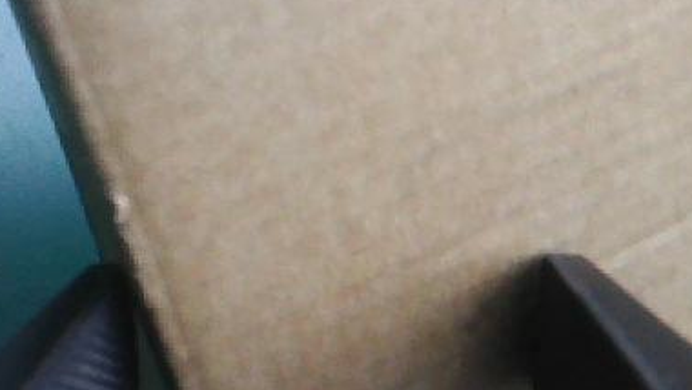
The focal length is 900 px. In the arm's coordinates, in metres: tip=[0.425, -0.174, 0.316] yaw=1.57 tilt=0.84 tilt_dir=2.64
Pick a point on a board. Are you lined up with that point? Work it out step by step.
Board: pixel (447, 24)
Spot straight below the gripper: (341, 324)
Gap right in the picture ≈ -0.001 m
Gap up in the picture ≈ 0.031 m
Picture right, in the arm's axes = (cos(yaw), sin(yaw)) = (cos(1.57), sin(1.57)) = (0.001, 1.000)
Picture up, in the arm's axes = (-sin(yaw), cos(yaw)) = (-1.000, 0.001)
Move = gap right × picture right + gap up × picture up = -0.001 × (0.001, 1.000) + 0.031 × (-1.000, 0.001) = (-0.031, -0.001) m
New position = tip + move = (0.425, -0.174) + (-0.031, -0.001) = (0.394, -0.175) m
Length of the move = √((-0.031)² + (-0.001)²) = 0.031 m
Lined up (within 0.02 m)? 0.031 ≥ 0.02, so no
